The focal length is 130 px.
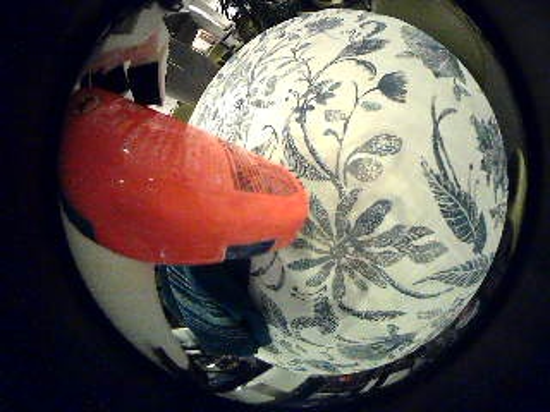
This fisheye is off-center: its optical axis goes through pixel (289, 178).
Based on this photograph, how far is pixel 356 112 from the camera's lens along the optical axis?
0.103m

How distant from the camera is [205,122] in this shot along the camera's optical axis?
31.3 cm

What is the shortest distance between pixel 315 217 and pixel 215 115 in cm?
32.4

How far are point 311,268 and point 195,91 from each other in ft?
5.495

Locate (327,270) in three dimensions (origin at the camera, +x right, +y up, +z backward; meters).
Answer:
(0.030, -0.084, -0.092)

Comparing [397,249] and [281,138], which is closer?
[397,249]

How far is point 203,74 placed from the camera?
100.1cm

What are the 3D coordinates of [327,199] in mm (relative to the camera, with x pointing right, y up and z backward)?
(30, -23, -105)

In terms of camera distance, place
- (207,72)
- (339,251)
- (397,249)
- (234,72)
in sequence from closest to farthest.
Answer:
(397,249) < (339,251) < (234,72) < (207,72)

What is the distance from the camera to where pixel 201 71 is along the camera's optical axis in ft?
3.182

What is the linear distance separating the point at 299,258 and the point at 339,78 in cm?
18.9

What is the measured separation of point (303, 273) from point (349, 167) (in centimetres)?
10.6

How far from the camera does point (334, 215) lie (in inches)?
3.92

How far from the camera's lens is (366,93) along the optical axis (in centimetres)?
9.9

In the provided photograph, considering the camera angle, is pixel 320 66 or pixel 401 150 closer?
pixel 401 150

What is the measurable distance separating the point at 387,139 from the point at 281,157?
10.3 centimetres

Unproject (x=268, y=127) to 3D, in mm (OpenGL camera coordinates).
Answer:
(-29, 56, -160)

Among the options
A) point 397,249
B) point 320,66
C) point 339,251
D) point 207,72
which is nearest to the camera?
point 397,249

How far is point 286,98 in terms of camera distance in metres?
0.154

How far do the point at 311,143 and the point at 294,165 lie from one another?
1.08 inches

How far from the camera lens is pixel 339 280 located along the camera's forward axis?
0.278ft

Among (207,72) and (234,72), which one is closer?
(234,72)

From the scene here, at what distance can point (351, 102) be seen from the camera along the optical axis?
10.6 centimetres
